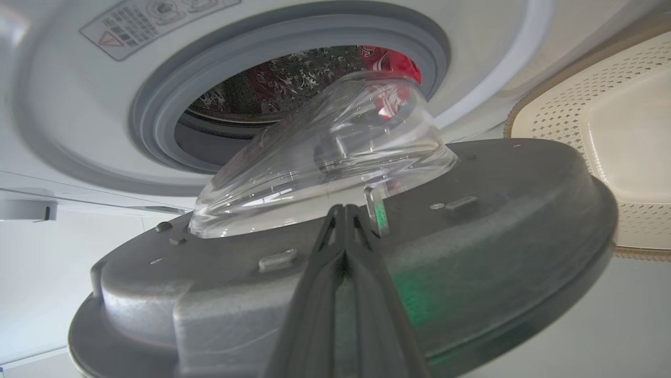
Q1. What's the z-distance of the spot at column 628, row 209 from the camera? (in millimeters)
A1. About 306 millimeters.

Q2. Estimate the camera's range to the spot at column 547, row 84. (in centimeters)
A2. About 27.6 centimeters.

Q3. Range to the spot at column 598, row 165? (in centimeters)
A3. About 31.8 centimeters.

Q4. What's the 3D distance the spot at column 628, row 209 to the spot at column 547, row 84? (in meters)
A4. About 0.192 meters.

